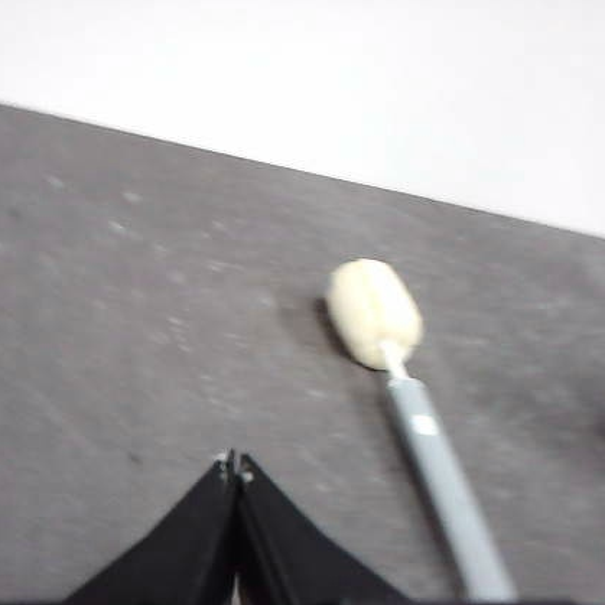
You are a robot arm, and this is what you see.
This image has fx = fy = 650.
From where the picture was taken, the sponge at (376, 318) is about 42.6 centimeters away.
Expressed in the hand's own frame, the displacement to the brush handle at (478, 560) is 10.9 centimeters right, 12.5 centimeters down and 13.9 centimeters forward.
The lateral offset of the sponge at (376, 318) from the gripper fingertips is 9.1 centimeters right.
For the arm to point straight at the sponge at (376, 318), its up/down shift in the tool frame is 6.2 centimeters down.
